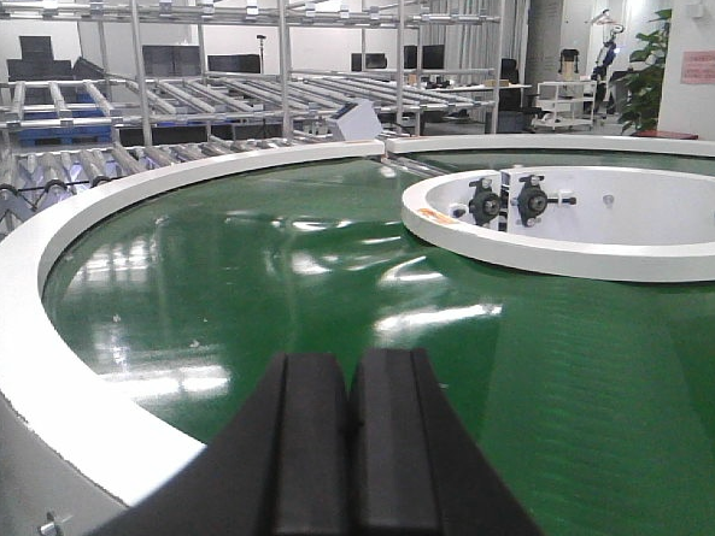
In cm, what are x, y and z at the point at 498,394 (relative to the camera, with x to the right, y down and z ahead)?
(11.1, 9.9, 47.6)

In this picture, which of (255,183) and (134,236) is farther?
(255,183)

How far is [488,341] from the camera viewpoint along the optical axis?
558 mm

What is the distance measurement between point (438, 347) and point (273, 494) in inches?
18.72

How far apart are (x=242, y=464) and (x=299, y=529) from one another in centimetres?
1.4

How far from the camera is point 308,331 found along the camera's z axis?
0.579 meters

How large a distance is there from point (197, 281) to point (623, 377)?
0.466m

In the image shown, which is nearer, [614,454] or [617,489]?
[617,489]

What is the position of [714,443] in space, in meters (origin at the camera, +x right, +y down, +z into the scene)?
(0.242, 0.119, 0.416)

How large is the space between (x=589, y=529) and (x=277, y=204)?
820 millimetres

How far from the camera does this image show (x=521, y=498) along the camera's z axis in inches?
14.64

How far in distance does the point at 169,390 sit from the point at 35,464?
11.2cm

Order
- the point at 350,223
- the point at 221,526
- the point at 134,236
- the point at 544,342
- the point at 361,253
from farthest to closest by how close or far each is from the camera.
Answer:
1. the point at 350,223
2. the point at 134,236
3. the point at 361,253
4. the point at 544,342
5. the point at 221,526

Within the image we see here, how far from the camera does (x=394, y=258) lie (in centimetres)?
78.8

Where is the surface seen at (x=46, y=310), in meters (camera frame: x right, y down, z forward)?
(-0.325, 0.044, 0.627)

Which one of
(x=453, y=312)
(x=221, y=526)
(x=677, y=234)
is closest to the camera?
(x=221, y=526)

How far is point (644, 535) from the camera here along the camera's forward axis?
34.0 centimetres

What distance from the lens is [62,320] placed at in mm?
600

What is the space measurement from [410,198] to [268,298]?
1.234ft

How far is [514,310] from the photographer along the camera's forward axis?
624 millimetres

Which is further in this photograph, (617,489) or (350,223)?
(350,223)

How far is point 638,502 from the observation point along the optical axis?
0.364 metres

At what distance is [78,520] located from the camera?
13.85 inches
